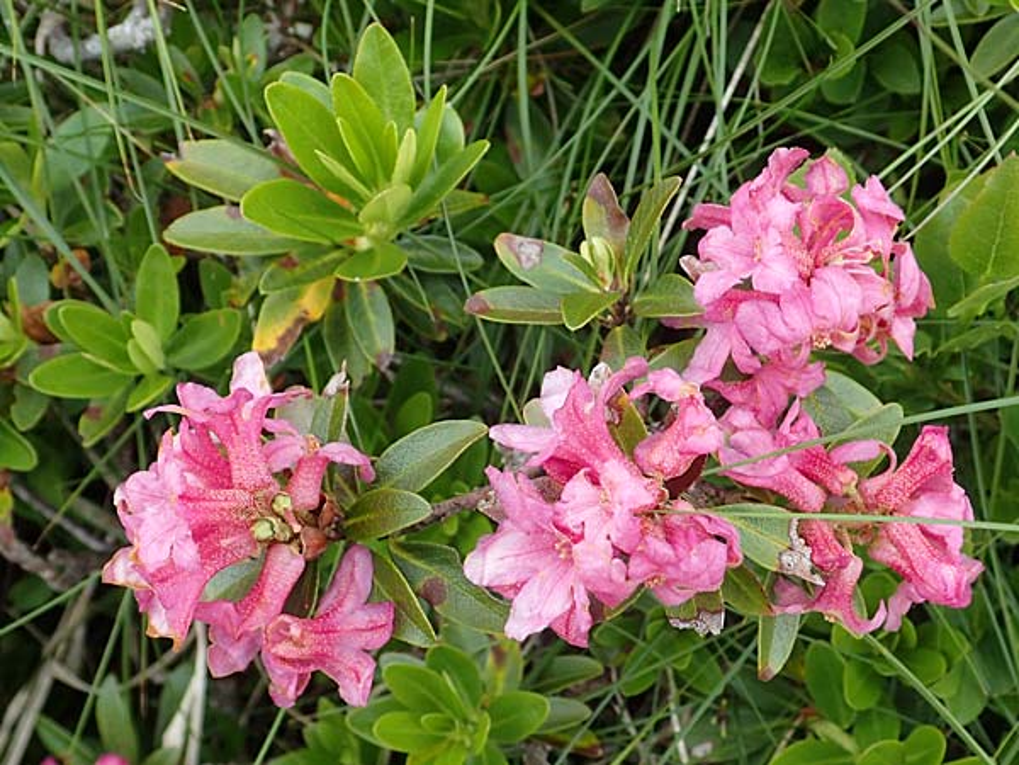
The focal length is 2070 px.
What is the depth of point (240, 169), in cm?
39.8
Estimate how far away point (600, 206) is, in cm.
36.7
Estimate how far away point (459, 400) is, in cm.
46.1
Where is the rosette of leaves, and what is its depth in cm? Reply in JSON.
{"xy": [335, 198], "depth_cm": 39.6}
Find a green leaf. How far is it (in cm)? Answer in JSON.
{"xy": [225, 233], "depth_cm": 39.9}
